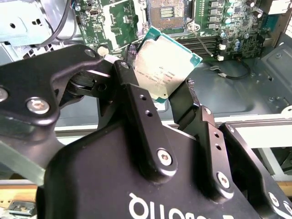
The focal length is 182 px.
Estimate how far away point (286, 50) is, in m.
0.243
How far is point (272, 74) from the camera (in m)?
0.246
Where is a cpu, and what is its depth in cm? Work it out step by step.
Pixel: (165, 65)
Edge pixels: (138, 46), (181, 82)
Size in pixels = sqrt((181 - 138)^2 + (82 - 46)^2) = 56 px
Real size: about 4.6 cm
Depth = focal length * real size / size in pixels = 182 * 4.6 / 56 = 14.9 cm
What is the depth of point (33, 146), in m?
0.062
